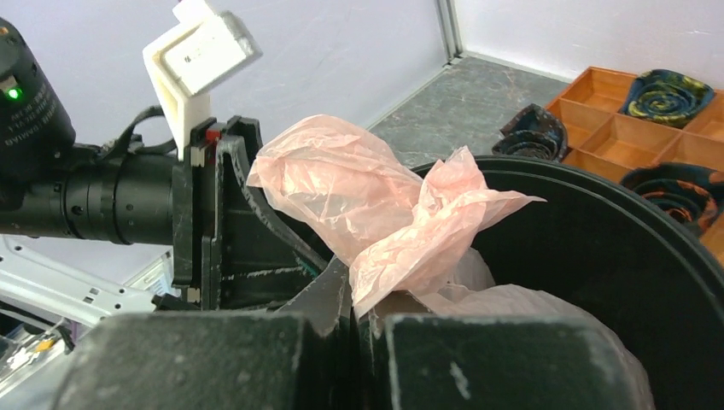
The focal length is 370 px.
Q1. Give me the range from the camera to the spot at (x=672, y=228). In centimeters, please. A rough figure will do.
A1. Its depth is about 17 centimetres.

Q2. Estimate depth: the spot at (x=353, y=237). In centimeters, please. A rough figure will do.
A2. Maybe 10 centimetres.

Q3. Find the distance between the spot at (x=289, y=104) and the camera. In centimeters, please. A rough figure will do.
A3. I'd say 75 centimetres.

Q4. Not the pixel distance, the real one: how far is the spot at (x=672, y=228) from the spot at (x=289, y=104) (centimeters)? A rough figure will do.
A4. About 69 centimetres.

